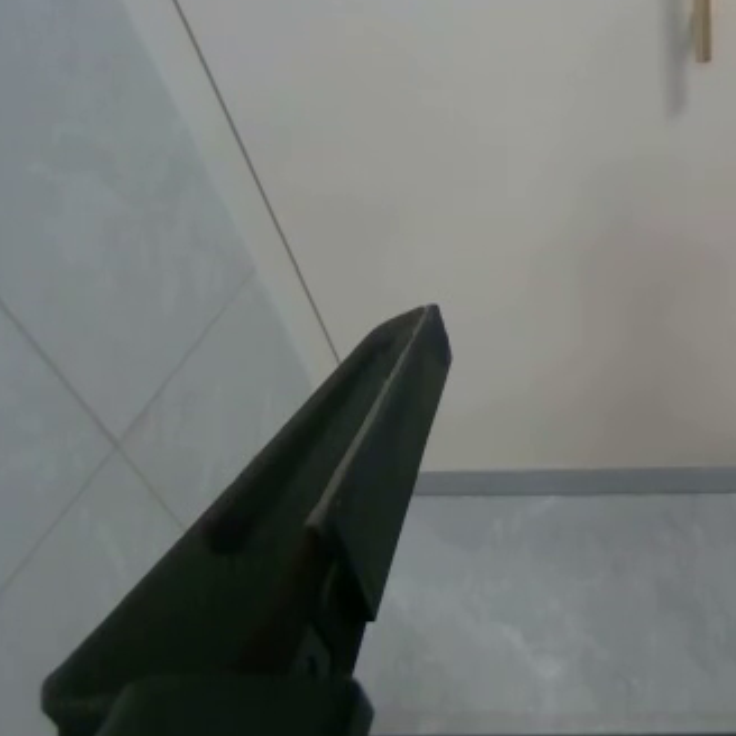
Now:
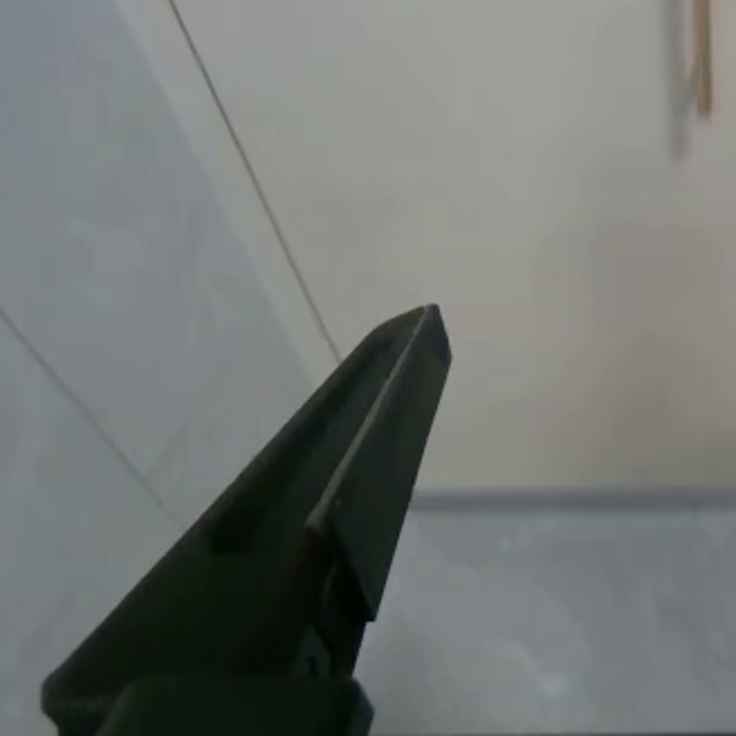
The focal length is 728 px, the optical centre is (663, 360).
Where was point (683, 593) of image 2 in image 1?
[682, 577]
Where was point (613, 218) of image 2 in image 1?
[609, 180]
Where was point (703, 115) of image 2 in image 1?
[701, 63]
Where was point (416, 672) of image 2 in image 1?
[407, 656]
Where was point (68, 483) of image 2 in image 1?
[38, 443]
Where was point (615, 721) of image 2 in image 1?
[612, 706]
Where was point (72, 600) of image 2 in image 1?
[42, 565]
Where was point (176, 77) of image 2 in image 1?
[157, 30]
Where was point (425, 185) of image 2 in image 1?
[415, 145]
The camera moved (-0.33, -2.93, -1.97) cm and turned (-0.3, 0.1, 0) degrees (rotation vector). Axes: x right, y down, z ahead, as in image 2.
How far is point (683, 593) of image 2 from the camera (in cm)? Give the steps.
Same point in image 1: (682, 577)
Lens distortion: small
With the camera's turn undone = (682, 577) rotated by (0.3, -0.1, 0) degrees = (681, 573)
Shift in y = 573 - 593 = -20 px
Pixels from centre = 573 - 360 = 213 px
Depth = (focal length * move down - pixels from centre * move ahead) / shift = (728 * (-2.93) - 213 * (-1.97)) / (-20) = (-2133.04 - (-419.61)) / (-20) = -1713.43 / (-20) = 85.7 cm
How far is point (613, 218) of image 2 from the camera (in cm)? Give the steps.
Same point in image 1: (609, 180)
Lens distortion: small
With the camera's turn undone = (609, 180) rotated by (0.3, -0.1, 0) degrees = (608, 176)
Shift in y = 176 - 218 = -42 px
Pixels from centre = 176 - 360 = -184 px
Depth = (focal length * move down - pixels from centre * move ahead) / shift = (728 * (-2.93) - (-184) * (-1.97)) / (-42) = (-2133.04 - 362.48) / (-42) = -2495.52 / (-42) = 59.4 cm
